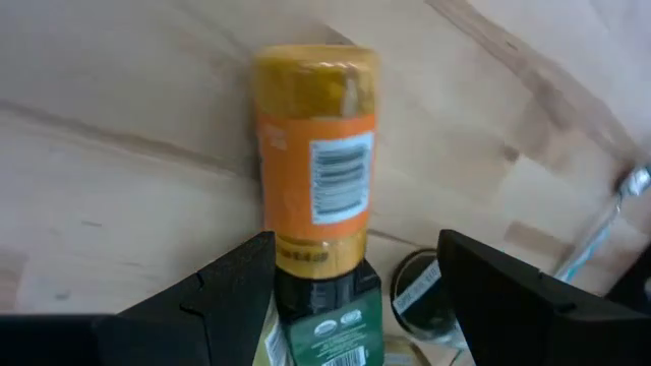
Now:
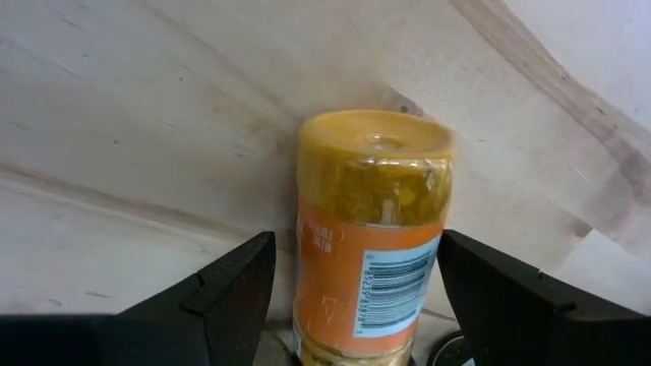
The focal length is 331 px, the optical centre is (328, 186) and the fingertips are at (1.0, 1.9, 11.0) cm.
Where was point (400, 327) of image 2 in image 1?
[352, 213]
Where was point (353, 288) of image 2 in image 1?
[306, 178]
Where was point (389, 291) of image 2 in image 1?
[336, 178]
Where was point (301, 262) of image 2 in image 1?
[264, 169]
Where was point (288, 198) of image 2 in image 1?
[250, 130]
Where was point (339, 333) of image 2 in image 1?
[300, 223]
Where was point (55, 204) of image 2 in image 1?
[56, 138]
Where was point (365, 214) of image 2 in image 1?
[308, 110]
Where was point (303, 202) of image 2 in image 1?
[260, 114]
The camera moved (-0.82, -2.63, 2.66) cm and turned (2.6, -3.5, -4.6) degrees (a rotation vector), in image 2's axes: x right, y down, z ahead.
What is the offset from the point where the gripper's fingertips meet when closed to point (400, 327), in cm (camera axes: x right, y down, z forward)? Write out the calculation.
Match in image 1: (352, 213)
Lens distortion: small
Corrected for the turn = (352, 213) rotated by (-2.6, 3.5, 4.6) degrees = (370, 231)
Disparity in y = 231 - 327 = -96 px
Pixels from centre = 231 - 186 = 45 px
Depth = (focal length · move down - pixels from centre · move ahead) / disparity = (331 · (-2.63) - 45 · 2.66) / (-96) = (-870.53 - 119.7) / (-96) = -990.23 / (-96) = 10.3 cm
Right of the camera = (x - centre x) · depth / focal length = (400 - 328) · 10.3 / 331 = 2.2 cm
Down from the camera = (y - centre y) · depth / focal length = (327 - 186) · 10.3 / 331 = 4.4 cm
From the fingertips = (right, down, depth) - fingertips = (2.2, 4.4, 10.3) - (1.0, 1.9, 11.0) = (1.2, 2.5, -0.7) cm
Would closing now pinch that exact spot? no
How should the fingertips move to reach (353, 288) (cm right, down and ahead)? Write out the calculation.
Match in image 1: (306, 178)
Lens distortion: small
Corrected for the turn = (306, 178) rotated by (-2.6, 3.5, 4.6) degrees = (326, 192)
Disparity in y = 192 - 288 = -96 px
Pixels from centre = 192 - 186 = 6 px
Depth = (focal length · move down - pixels from centre · move ahead) / disparity = (331 · (-2.63) - 6 · 2.66) / (-96) = (-870.53 - 15.96) / (-96) = -886.49 / (-96) = 9.2 cm
Right of the camera = (x - centre x) · depth / focal length = (353 - 328) · 9.2 / 331 = 0.7 cm
Down from the camera = (y - centre y) · depth / focal length = (288 - 186) · 9.2 / 331 = 2.8 cm
From the fingertips = (right, down, depth) - fingertips = (0.7, 2.8, 9.2) - (1.0, 1.9, 11.0) = (-0.3, 0.9, -1.8) cm
Would closing now pinch that exact spot? yes
